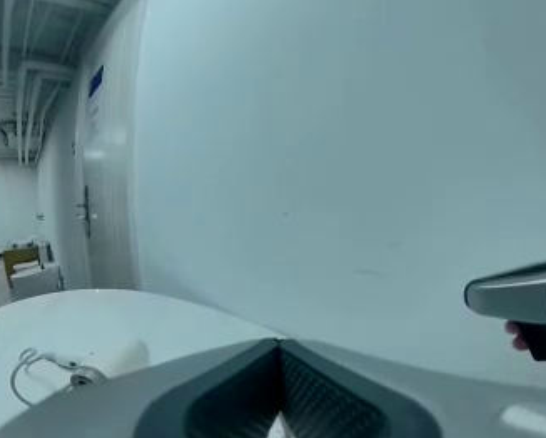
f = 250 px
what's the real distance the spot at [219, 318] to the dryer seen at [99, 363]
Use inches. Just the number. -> 12.0
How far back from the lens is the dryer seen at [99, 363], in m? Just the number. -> 0.277
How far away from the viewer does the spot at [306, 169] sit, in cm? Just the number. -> 43.3
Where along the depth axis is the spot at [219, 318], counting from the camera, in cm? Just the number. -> 55.9
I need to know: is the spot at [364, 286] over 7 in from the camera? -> Yes
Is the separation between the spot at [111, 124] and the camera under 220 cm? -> Yes
